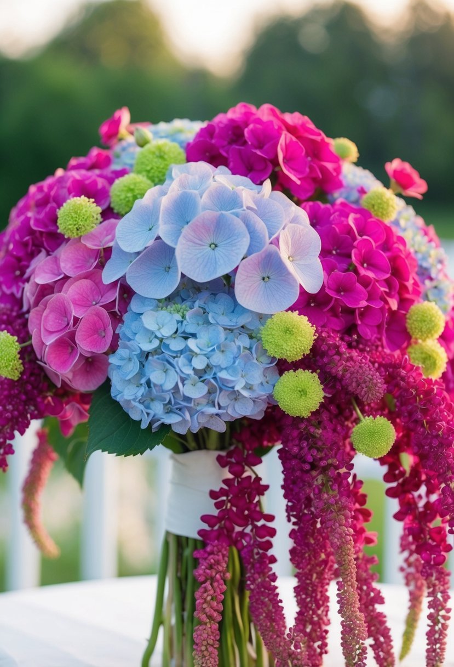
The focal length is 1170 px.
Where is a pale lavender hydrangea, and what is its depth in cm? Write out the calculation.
Location: (218, 240)
Opposite edges: (118, 226), (317, 252)
Span in the image = sqrt((317 - 118)**2 + (252 - 226)**2) = 201 px
True span ~ 15.1 cm
Depth = focal length * true span / span in the image = 1170 * 15.1 / 201 = 87.9 cm
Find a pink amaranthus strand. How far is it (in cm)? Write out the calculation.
Location: (413, 592)
Opposite edges: (403, 659), (407, 533)
Span in the image = sqrt((407 - 403)**2 + (659 - 533)**2) = 126 px
True span ~ 10.8 cm
Depth = focal length * true span / span in the image = 1170 * 10.8 / 126 = 100.3 cm
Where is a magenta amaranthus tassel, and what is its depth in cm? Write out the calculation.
Location: (35, 493)
Opposite edges: (39, 431), (45, 555)
Span in the image = sqrt((45 - 39)**2 + (555 - 431)**2) = 124 px
True span ~ 11.5 cm
Depth = focal length * true span / span in the image = 1170 * 11.5 / 124 = 108.5 cm
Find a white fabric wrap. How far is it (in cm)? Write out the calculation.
Location: (192, 491)
Opposite edges: (179, 534), (204, 450)
Span in the image = sqrt((204 - 179)**2 + (534 - 450)**2) = 88 px
True span ~ 7.5 cm
Depth = focal length * true span / span in the image = 1170 * 7.5 / 88 = 99.7 cm
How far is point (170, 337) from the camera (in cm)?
86.2
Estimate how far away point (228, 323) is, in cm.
86.2
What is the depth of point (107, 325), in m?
0.897
